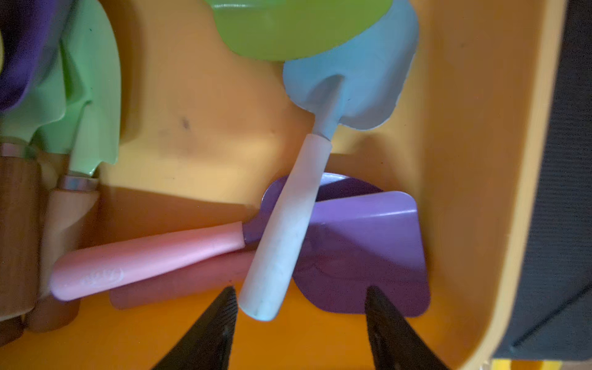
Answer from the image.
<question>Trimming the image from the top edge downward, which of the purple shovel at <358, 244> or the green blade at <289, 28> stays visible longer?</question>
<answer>the purple shovel</answer>
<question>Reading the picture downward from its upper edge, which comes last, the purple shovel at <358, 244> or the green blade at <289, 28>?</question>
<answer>the purple shovel</answer>
